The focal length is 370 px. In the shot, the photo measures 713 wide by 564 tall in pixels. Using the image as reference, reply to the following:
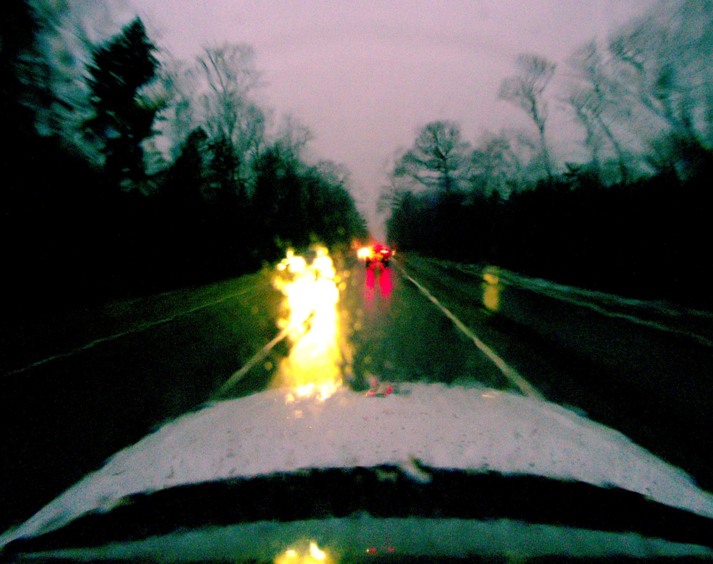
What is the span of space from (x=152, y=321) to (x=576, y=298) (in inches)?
442

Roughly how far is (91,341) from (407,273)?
1487 centimetres

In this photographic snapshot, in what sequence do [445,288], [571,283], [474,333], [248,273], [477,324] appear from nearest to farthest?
[474,333], [477,324], [445,288], [571,283], [248,273]

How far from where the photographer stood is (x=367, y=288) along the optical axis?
26047mm

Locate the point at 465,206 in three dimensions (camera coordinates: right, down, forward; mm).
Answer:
(13249, -9013, 42975)

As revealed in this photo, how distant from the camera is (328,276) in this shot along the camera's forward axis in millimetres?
21750

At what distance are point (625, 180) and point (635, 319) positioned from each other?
42724mm

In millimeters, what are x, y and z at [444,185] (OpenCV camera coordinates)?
(17639, -19008, 70500)

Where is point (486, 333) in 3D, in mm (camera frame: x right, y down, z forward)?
(2375, 905, 6655)

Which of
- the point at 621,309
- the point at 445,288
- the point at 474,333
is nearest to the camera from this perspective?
the point at 474,333

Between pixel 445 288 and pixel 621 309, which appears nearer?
pixel 621 309

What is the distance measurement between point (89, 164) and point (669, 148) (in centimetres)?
2532

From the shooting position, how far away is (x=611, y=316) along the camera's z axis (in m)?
8.15

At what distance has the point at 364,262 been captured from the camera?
26152 millimetres

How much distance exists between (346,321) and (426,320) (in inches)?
65.2

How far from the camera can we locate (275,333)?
6.66 metres

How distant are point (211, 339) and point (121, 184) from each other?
13.2 m

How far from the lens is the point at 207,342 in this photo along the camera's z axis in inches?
249

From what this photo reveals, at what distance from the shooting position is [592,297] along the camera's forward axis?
443 inches

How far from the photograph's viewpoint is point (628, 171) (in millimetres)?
39889

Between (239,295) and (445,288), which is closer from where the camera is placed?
(445,288)

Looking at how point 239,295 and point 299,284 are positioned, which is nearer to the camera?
point 239,295

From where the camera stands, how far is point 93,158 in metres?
14.7
